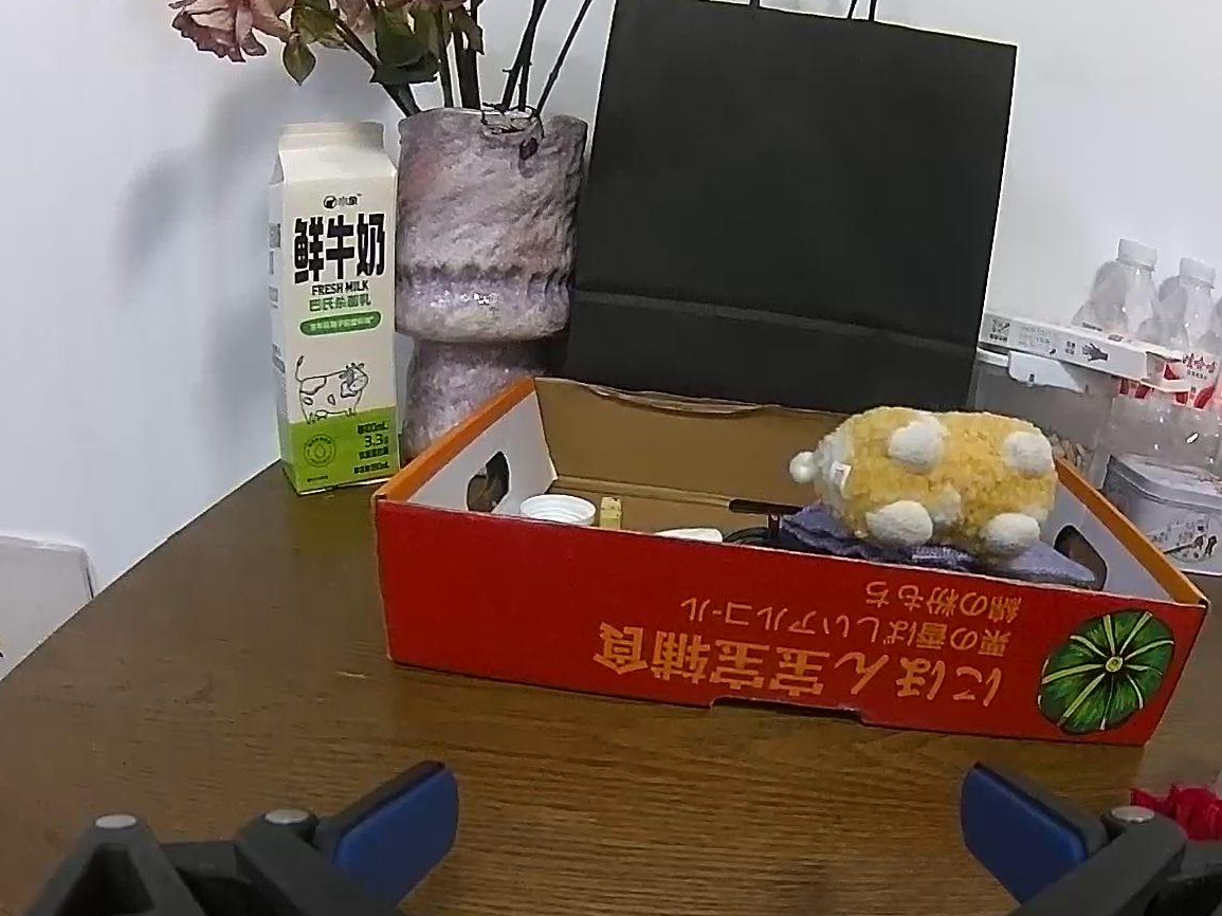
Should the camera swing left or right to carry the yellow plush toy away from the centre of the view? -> left
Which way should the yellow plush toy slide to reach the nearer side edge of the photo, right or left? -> right
